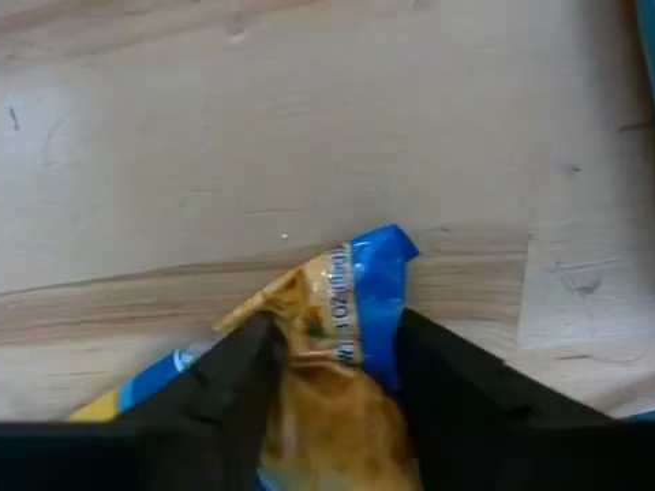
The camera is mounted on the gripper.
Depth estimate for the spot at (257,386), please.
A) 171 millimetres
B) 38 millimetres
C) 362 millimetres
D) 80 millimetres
D) 80 millimetres

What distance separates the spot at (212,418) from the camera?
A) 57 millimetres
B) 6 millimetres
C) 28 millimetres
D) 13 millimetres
A) 57 millimetres

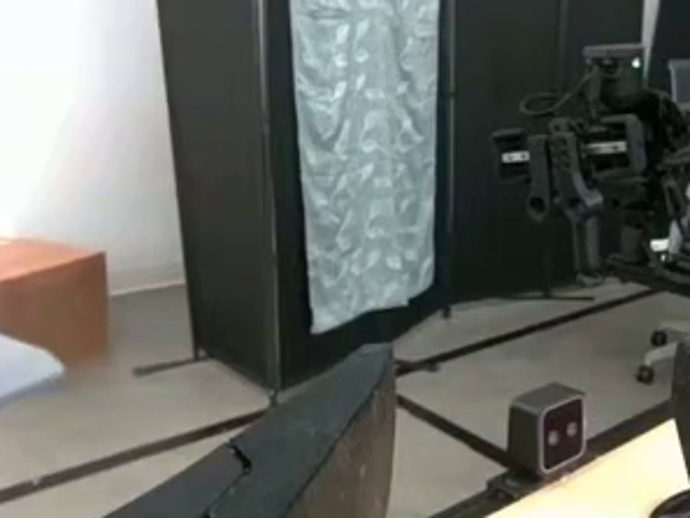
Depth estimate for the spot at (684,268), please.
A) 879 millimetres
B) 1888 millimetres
A) 879 millimetres

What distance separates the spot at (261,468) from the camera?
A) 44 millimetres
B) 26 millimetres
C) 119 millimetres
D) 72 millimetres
D) 72 millimetres

